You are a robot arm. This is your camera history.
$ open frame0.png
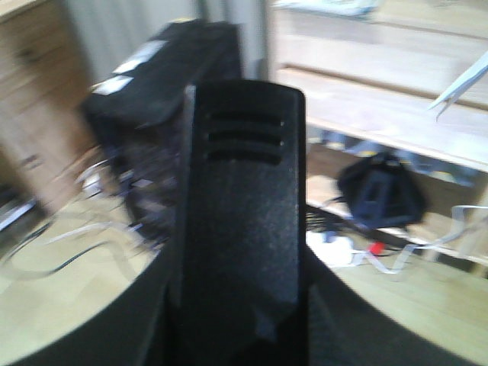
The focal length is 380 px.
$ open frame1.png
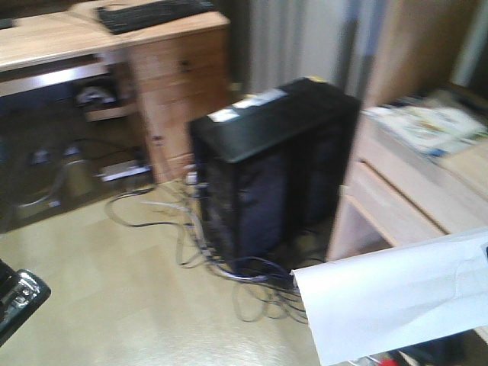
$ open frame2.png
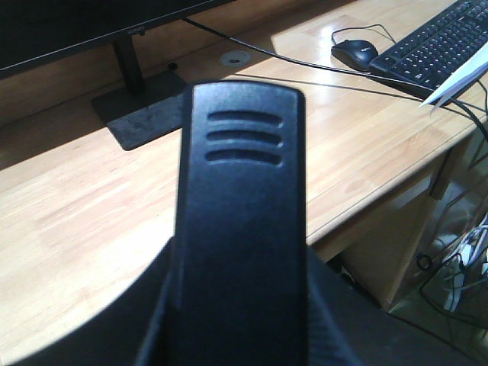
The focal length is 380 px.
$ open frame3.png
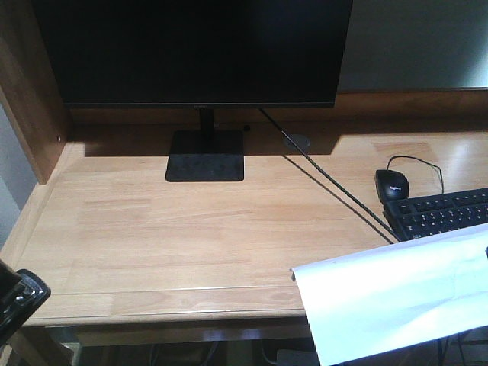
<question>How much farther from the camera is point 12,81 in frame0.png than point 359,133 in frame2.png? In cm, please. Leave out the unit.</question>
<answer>62.4</answer>
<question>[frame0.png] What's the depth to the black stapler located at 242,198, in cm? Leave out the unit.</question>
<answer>9.4</answer>
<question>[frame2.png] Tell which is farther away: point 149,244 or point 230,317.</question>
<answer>point 149,244</answer>
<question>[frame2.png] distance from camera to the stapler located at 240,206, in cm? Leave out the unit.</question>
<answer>9.2</answer>
